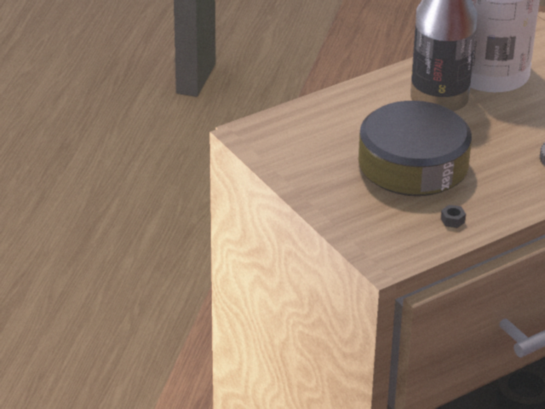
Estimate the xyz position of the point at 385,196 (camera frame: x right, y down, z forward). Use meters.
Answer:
(0.085, -0.006, 1.267)

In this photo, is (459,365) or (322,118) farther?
(322,118)

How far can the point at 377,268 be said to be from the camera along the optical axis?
1.20m

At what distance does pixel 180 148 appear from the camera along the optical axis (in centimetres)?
360.6

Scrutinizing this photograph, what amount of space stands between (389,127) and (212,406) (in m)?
0.67

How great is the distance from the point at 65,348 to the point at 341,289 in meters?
1.93

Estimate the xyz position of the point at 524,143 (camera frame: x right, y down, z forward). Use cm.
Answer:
(19.8, -4.8, 132.4)

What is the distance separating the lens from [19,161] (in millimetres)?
3562

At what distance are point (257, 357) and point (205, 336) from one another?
0.56m

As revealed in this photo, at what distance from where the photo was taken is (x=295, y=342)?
132.4cm

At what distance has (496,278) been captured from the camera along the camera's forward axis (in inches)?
48.48

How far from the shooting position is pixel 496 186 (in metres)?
1.28

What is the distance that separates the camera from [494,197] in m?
1.27

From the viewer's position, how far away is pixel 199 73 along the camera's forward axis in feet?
12.27

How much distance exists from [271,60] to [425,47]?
2570 mm

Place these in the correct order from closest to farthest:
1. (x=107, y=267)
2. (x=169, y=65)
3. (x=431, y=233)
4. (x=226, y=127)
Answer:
(x=431, y=233)
(x=226, y=127)
(x=107, y=267)
(x=169, y=65)

